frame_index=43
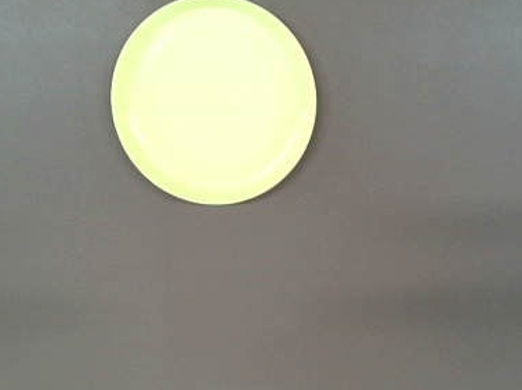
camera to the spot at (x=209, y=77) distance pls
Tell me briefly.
Maybe 50.1 centimeters.
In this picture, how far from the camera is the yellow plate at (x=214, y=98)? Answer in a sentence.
It's about 50.4 centimeters away.
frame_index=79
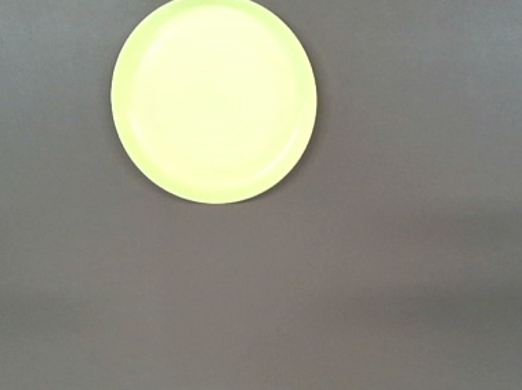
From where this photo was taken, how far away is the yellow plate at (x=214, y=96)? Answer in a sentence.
I'd say 50.4 centimeters.
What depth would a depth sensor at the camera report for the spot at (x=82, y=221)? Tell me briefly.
About 52.7 centimeters from the camera.
